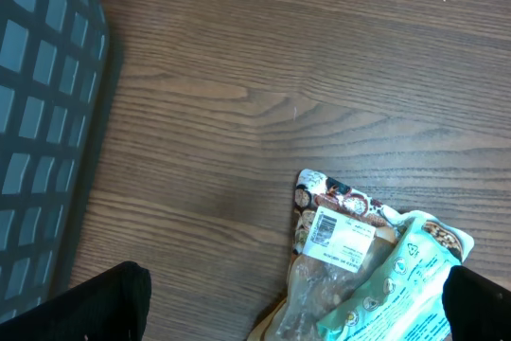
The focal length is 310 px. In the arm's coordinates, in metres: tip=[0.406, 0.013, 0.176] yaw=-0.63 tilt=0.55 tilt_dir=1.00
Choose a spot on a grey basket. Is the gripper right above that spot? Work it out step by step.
Grey basket: at (48, 33)
Spot straight below the gripper: (299, 231)
Error right in the image ≈ -0.156 m
Error up in the image ≈ 0.127 m
Image right, in the arm's axes = (cos(yaw), sin(yaw)) = (cos(-0.63), sin(-0.63)) = (0.808, -0.589)
Image up, in the arm's axes = (-sin(yaw), cos(yaw)) = (0.589, 0.808)
Move = error right × image right + error up × image up = -0.156 × (0.808, -0.589) + 0.127 × (0.589, 0.808) = (-0.051, 0.195) m
Target = tip + move = (0.406, 0.013) + (-0.051, 0.195) = (0.355, 0.208) m
Distance to move = √((-0.051)² + 0.195²) = 0.202 m
Lined up (within 0.02 m)? 0.202 ≥ 0.02, so no
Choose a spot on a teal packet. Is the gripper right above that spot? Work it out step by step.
Teal packet: at (393, 311)
Spot straight below the gripper: (299, 231)
Error right in the image ≈ 0.069 m
Error up in the image ≈ -0.055 m
Image right, in the arm's axes = (cos(yaw), sin(yaw)) = (cos(-0.63), sin(-0.63)) = (0.808, -0.589)
Image up, in the arm's axes = (-sin(yaw), cos(yaw)) = (0.589, 0.808)
Move = error right × image right + error up × image up = 0.069 × (0.808, -0.589) + (-0.055) × (0.589, 0.808) = (0.023, -0.085) m
Target = tip + move = (0.406, 0.013) + (0.023, -0.085) = (0.429, -0.072) m
Distance to move = √(0.023² + (-0.085)²) = 0.088 m
Lined up (within 0.02 m)? 0.088 ≥ 0.02, so no
